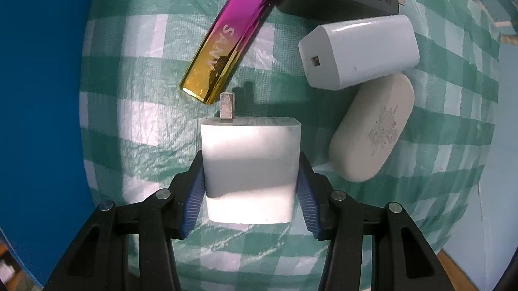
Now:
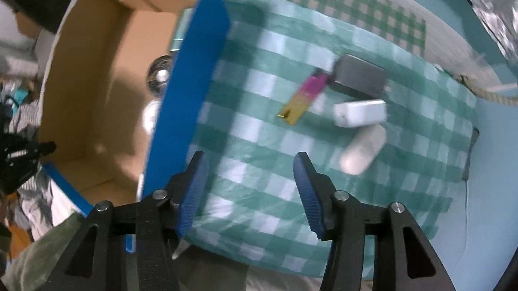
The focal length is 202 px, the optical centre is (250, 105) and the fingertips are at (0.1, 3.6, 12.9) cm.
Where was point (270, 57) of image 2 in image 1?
out of view
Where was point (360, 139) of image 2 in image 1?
[369, 110]
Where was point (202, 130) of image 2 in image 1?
[88, 137]
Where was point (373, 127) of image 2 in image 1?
[390, 80]
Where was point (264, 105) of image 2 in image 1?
[156, 73]
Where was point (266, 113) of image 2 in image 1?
[161, 87]
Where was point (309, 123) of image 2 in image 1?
[250, 91]
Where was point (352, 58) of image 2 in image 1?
out of view
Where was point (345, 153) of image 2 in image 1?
[343, 140]
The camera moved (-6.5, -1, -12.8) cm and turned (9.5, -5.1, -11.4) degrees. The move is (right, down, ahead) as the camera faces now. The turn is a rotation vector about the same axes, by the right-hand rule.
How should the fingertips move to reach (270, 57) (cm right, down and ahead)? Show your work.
Same point in image 1: out of view, so can't triangulate
Estimated depth ≈ 25.9 cm
Right of the camera ≈ 2.7 cm
Down from the camera ≈ -6.4 cm
From the fingertips = (right, down, depth) - fingertips = (2.7, -6.4, 25.9) - (0.1, 3.6, 12.9) = (2.6, -10.0, 13.0) cm
Between the fingers? no
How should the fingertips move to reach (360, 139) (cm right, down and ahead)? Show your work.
Same point in image 1: (369, 110)
Lens distortion: too large to triangulate
Estimated depth ≈ 21.7 cm
Right of the camera ≈ 13.5 cm
Down from the camera ≈ 4.2 cm
From the fingertips = (right, down, depth) - fingertips = (13.5, 4.2, 21.7) - (0.1, 3.6, 12.9) = (13.4, 0.6, 8.8) cm
Between the fingers? no
